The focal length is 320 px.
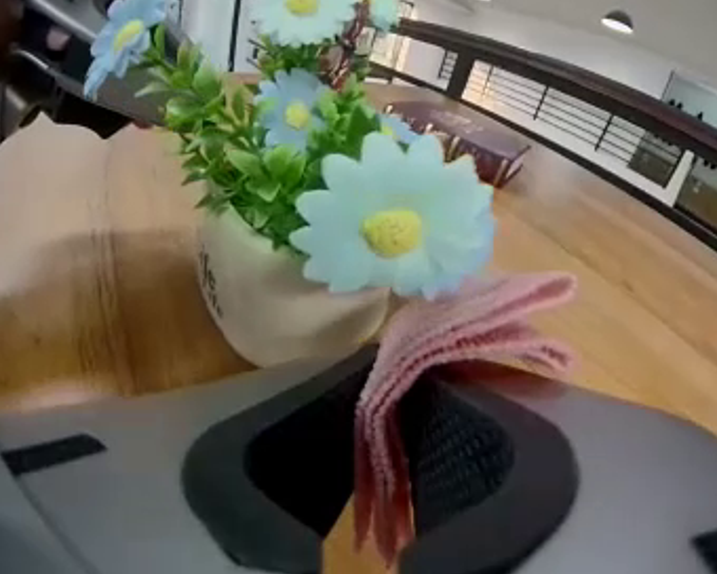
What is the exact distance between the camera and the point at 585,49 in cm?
350.6

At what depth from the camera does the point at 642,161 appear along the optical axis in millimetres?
3733

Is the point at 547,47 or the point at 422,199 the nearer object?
the point at 422,199

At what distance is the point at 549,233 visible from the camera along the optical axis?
1.076 ft

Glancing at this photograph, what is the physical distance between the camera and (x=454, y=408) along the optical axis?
0.277ft

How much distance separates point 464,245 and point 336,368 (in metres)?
0.053

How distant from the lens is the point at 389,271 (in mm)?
97

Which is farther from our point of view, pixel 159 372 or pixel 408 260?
pixel 159 372

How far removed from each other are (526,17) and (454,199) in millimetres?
6587

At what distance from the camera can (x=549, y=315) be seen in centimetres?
23.3

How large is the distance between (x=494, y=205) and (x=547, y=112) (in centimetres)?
588.8

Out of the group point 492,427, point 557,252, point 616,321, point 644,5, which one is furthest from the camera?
point 644,5

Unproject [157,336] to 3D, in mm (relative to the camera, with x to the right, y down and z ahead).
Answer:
(-110, 32, 169)

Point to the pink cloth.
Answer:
[443,349]

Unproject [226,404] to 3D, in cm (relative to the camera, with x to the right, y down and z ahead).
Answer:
(-3.2, 2.9, 7.8)

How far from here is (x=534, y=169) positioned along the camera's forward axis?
1.616 feet

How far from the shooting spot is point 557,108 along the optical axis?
167.03 inches

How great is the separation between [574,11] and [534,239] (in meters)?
6.024
